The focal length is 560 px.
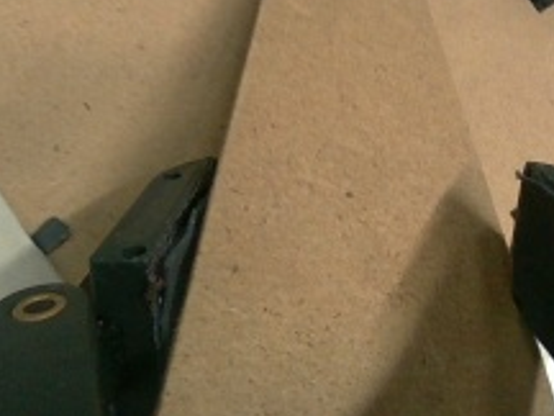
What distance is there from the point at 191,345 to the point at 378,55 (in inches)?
3.38

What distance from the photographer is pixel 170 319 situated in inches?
3.07

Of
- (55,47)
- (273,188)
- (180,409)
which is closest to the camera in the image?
(180,409)

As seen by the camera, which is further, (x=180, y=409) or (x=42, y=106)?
(x=42, y=106)

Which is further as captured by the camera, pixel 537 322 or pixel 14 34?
pixel 14 34

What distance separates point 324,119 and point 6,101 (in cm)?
5.6

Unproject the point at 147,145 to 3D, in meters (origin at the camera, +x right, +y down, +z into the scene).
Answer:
(-0.025, -0.012, 0.110)

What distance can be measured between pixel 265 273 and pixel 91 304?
0.076 ft

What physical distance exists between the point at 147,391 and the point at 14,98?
59mm

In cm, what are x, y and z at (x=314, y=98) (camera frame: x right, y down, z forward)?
(0.7, -2.1, 10.4)

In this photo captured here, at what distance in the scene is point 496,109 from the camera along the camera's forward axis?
17.4 centimetres

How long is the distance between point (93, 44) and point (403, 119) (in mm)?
65

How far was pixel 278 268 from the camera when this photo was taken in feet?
0.265

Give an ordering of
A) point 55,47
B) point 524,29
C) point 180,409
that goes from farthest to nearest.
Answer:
1. point 524,29
2. point 55,47
3. point 180,409

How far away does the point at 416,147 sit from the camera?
10.8cm

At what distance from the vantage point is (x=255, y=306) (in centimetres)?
7.6

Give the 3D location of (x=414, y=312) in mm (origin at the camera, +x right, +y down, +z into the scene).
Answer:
(21, 16, 85)

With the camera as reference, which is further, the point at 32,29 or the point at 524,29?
the point at 524,29

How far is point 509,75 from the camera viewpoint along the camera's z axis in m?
0.183

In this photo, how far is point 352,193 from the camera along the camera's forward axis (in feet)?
0.307

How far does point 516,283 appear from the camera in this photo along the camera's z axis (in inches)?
3.62

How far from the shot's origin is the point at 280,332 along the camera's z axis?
0.076 meters

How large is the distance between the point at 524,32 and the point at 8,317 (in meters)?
0.194
